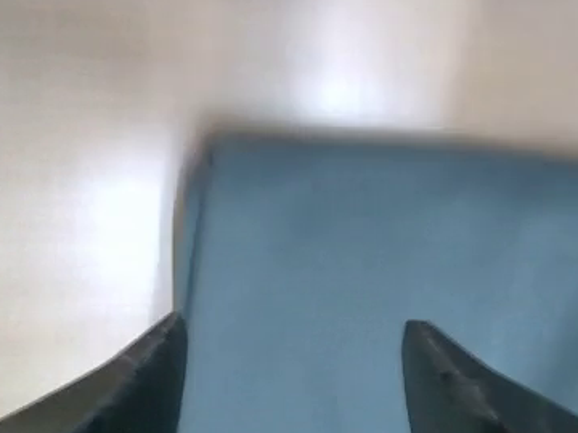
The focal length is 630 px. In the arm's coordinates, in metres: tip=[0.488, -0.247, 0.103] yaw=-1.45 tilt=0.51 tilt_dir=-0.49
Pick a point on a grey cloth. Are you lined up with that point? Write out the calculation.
Grey cloth: at (320, 242)
Spot straight below the gripper: (235, 212)
Gap right in the picture ≈ 0.029 m
Gap up in the picture ≈ -0.015 m
Picture right, in the arm's axes = (cos(yaw), sin(yaw)) = (cos(-1.45), sin(-1.45)) = (0.121, -0.993)
Picture up, in the arm's axes = (-sin(yaw), cos(yaw)) = (0.993, 0.121)
Move = gap right × picture right + gap up × picture up = 0.029 × (0.121, -0.993) + (-0.015) × (0.993, 0.121) = (-0.011, -0.031) m
Goal = tip + move = (0.488, -0.247) + (-0.011, -0.031) = (0.477, -0.278) m
Length of the move = √((-0.011)² + (-0.031)²) = 0.033 m
Lined up (within 0.02 m)? 0.033 ≥ 0.02, so no
